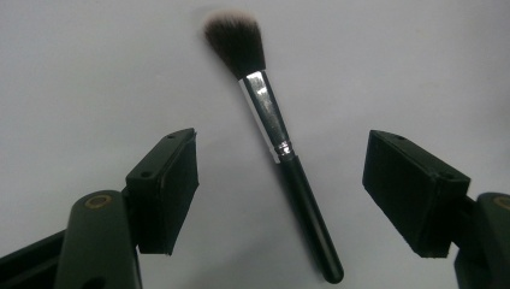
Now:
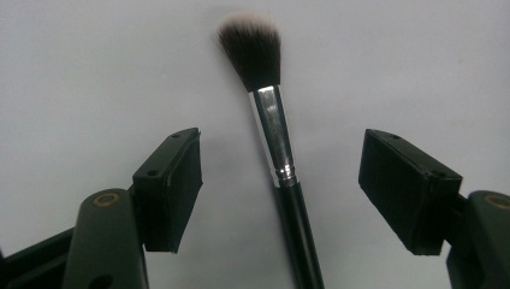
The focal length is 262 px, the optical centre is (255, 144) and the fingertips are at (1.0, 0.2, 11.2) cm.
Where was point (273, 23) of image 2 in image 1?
[251, 16]
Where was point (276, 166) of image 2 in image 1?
[274, 144]
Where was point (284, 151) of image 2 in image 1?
[279, 128]
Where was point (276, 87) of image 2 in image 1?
[262, 71]
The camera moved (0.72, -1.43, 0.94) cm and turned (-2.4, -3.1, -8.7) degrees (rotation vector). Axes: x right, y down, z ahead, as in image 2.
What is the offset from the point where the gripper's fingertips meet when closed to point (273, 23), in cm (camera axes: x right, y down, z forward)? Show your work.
Match in image 1: (251, 16)
Lens distortion: small
With the camera's turn undone = (251, 16) rotated by (2.4, 3.1, 8.7) degrees = (286, 4)
Parallax in y = 4 - 23 = -19 px
Pixels from centre = 4 - 144 = -140 px
Depth = (focal length * move down - pixels from centre * move ahead) / parallax = (262 * (-1.43) - (-140) * 0.94) / (-19) = (-374.66 - (-131.6)) / (-19) = -243.06 / (-19) = 12.8 cm
Right of the camera = (x - centre x) * depth / focal length = (273 - 255) * 12.8 / 262 = 0.9 cm
Down from the camera = (y - centre y) * depth / focal length = (23 - 144) * 12.8 / 262 = -5.9 cm
Offset = (right, down, depth) - fingertips = (0.9, -5.9, 12.8) - (1.0, 0.2, 11.2) = (-0.1, -6.1, 1.6) cm
Is that point where the fingertips would close? no
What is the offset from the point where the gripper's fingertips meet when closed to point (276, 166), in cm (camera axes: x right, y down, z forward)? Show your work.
Match in image 1: (274, 144)
Lens distortion: small
With the camera's turn undone = (274, 144) rotated by (2.4, 3.1, 8.7) degrees = (289, 137)
Parallax in y = 137 - 166 = -29 px
Pixels from centre = 137 - 144 = -7 px
Depth = (focal length * move down - pixels from centre * move ahead) / parallax = (262 * (-1.43) - (-7) * 0.94) / (-29) = (-374.66 - (-6.58)) / (-29) = -368.08 / (-29) = 12.7 cm
Right of the camera = (x - centre x) * depth / focal length = (276 - 255) * 12.7 / 262 = 1.0 cm
Down from the camera = (y - centre y) * depth / focal length = (166 - 144) * 12.7 / 262 = 1.1 cm
Offset = (right, down, depth) - fingertips = (1.0, 1.1, 12.7) - (1.0, 0.2, 11.2) = (0.0, 0.9, 1.5) cm
Is that point where the fingertips would close? maybe
